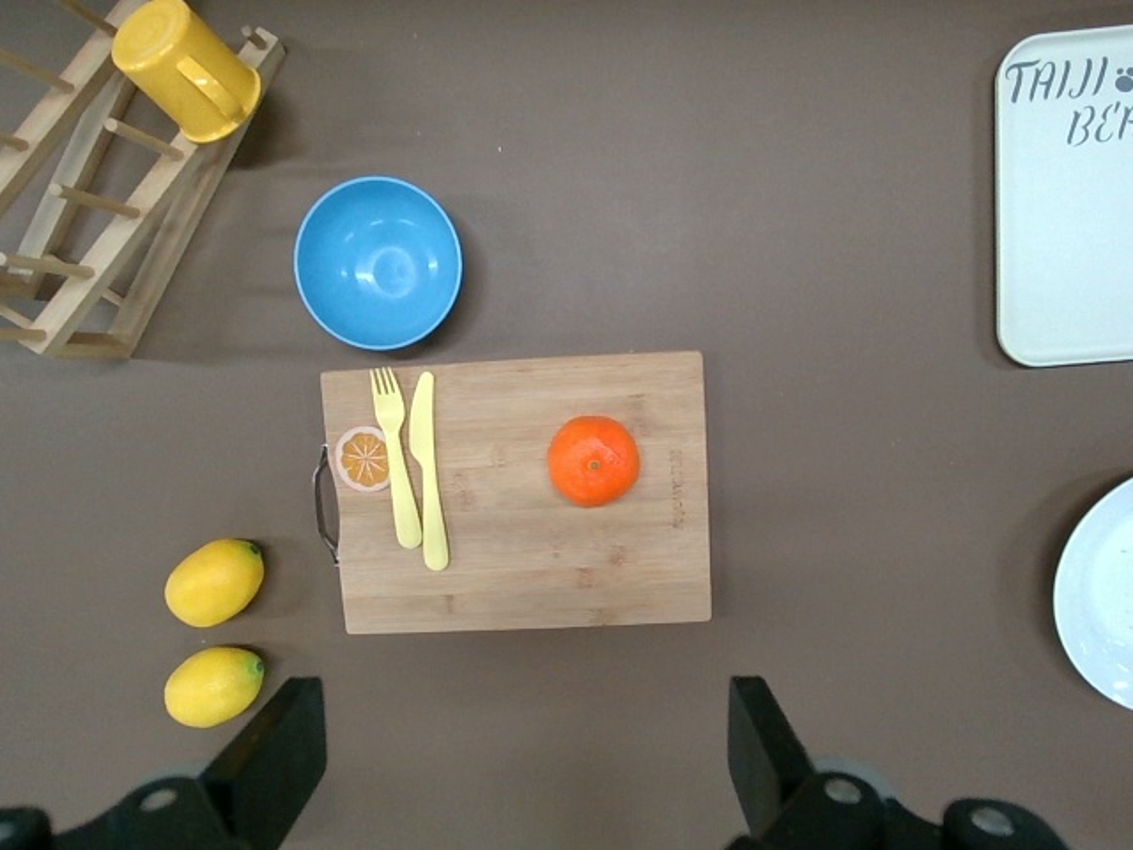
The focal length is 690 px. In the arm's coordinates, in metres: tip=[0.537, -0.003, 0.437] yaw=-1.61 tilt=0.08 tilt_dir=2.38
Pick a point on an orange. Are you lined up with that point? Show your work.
Orange: pixel (592, 455)
Where the gripper would land: (583, 442)
Gap right in the image: about 0.006 m
Gap up in the image: about -0.011 m
Image right, in the arm's axes = (cos(yaw), sin(yaw)) = (cos(-1.61), sin(-1.61)) = (-0.039, -0.999)
Image up, in the arm's axes = (-sin(yaw), cos(yaw)) = (0.999, -0.039)
Move = gap right * image right + gap up * image up = 0.006 * (-0.039, -0.999) + (-0.011) * (0.999, -0.039) = (-0.011, -0.006) m
Goal = tip + move = (0.537, -0.003) + (-0.011, -0.006) = (0.526, -0.009) m
Length of the move = sqrt((-0.011)^2 + (-0.006)^2) = 0.013 m
Lined up (within 0.02 m)? 0.013 < 0.02, so yes
